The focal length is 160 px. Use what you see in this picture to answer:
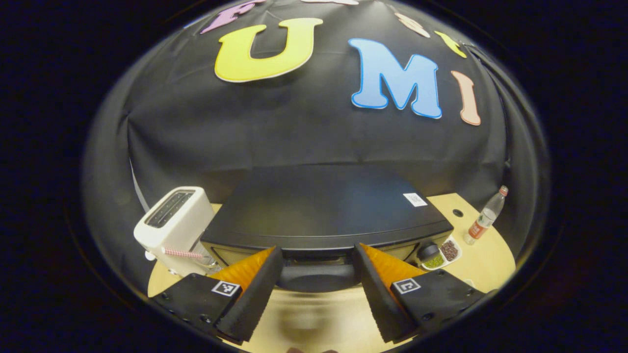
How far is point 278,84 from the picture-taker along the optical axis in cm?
34.1

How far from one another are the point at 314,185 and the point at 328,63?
1.228 ft

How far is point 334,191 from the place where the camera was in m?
0.257

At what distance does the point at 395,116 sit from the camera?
0.396 m

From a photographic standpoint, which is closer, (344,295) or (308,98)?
(344,295)

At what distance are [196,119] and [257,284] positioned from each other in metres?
0.522

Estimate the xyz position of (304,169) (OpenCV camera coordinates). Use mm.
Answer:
(-21, -23, 344)

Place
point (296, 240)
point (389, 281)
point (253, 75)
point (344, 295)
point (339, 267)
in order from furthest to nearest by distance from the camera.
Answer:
1. point (253, 75)
2. point (344, 295)
3. point (296, 240)
4. point (339, 267)
5. point (389, 281)

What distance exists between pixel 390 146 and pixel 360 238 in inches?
15.43

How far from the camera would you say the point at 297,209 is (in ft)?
0.696

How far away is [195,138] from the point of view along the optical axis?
0.383 m

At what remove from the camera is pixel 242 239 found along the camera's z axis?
15.3 centimetres

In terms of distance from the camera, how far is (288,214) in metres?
0.201

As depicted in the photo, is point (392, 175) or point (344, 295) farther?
point (392, 175)

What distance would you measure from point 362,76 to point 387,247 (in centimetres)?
46.0

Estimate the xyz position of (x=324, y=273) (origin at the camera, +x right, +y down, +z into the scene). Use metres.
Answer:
(0.010, 0.106, 0.129)

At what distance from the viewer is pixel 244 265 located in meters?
0.096

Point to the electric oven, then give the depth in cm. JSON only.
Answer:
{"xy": [323, 211], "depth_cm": 20.8}
